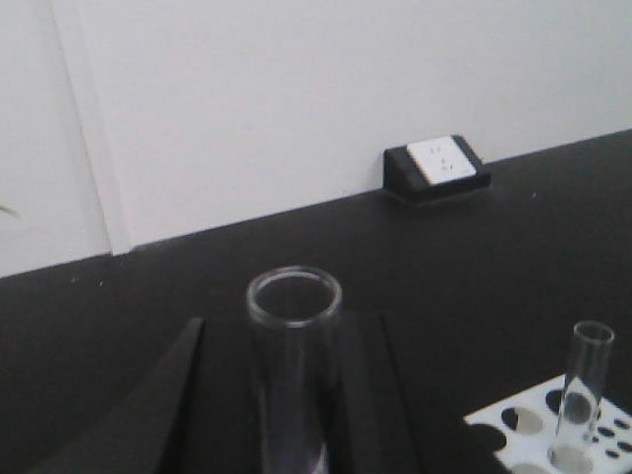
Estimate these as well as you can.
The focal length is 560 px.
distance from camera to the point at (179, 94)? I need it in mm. 724
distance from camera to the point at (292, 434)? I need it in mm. 101
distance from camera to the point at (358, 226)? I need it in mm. 808
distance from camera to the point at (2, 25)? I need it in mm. 605
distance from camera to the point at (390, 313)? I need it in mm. 611
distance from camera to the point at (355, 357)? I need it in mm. 98
